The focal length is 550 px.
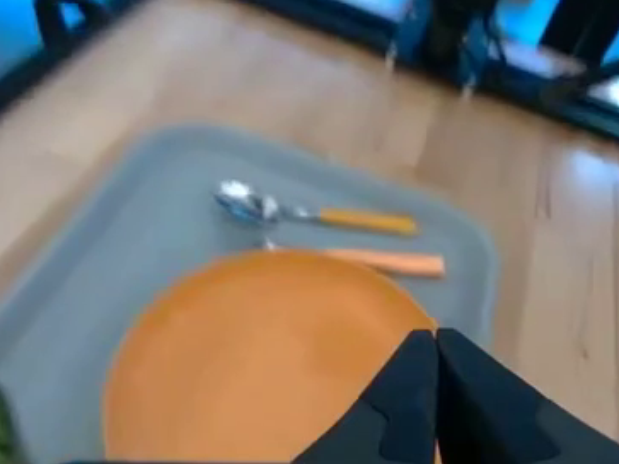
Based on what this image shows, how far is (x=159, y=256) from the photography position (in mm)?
487

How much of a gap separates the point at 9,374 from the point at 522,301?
1.416 feet

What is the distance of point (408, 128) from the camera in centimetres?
66.7

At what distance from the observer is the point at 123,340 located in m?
0.409

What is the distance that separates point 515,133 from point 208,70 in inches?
15.27

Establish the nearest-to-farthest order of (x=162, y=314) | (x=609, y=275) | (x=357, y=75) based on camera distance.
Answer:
(x=162, y=314), (x=609, y=275), (x=357, y=75)

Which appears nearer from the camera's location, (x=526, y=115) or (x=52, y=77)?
(x=52, y=77)

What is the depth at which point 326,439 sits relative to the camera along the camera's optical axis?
0.208ft

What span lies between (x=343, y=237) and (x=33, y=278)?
0.262 m

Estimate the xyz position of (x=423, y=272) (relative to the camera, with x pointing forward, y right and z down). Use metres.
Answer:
(0.515, 0.109, 0.038)

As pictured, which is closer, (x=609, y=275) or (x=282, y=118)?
(x=609, y=275)

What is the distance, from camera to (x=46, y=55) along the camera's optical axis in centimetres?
63.4

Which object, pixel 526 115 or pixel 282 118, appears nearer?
pixel 282 118

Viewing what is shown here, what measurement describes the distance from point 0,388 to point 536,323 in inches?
17.20

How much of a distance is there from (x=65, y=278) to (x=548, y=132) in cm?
59.4

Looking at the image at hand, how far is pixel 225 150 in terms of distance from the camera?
0.589 metres

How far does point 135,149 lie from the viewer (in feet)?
1.852

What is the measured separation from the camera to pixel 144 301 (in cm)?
45.7

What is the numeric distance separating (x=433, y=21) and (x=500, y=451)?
716 mm

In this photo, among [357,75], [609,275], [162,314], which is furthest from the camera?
[357,75]

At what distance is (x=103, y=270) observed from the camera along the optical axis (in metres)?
0.469

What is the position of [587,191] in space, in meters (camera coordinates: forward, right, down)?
(0.645, 0.342, -0.050)

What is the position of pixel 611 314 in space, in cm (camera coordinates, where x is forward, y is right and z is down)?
(52.4, 30.7, 8.4)
